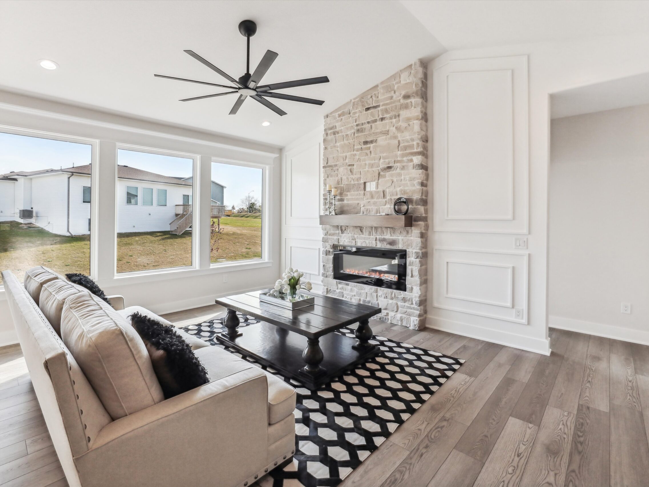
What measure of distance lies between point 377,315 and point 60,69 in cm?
438

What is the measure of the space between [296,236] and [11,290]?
4.16m

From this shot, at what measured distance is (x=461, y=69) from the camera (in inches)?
149

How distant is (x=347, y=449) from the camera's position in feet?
6.27

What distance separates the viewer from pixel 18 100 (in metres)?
3.29

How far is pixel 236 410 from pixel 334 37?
3365 millimetres

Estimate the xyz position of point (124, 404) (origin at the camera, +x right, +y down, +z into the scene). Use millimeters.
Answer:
(-754, 605, 1214)

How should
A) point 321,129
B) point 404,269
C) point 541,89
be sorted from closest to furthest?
point 541,89 < point 404,269 < point 321,129

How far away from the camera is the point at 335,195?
4824 millimetres

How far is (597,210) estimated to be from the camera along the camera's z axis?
12.6ft

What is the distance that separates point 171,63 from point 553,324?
5.21 m

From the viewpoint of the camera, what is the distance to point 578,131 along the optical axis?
3.95 metres

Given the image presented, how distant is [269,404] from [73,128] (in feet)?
13.2

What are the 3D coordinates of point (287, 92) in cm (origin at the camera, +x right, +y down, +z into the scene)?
(-46, -184, 402)

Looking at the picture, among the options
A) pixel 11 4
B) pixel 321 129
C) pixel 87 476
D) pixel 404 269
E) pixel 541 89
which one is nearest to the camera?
pixel 87 476

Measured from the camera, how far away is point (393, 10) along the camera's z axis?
3.05 metres

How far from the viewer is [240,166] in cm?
559

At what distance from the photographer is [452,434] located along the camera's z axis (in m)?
2.07

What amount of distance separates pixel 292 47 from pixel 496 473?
3.71 metres

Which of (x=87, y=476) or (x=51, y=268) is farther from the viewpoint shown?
(x=51, y=268)

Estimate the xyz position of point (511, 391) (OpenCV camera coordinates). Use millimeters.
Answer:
(1418, 1131, 2592)

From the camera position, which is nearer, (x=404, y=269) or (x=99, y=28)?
(x=99, y=28)

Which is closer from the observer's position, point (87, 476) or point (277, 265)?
point (87, 476)
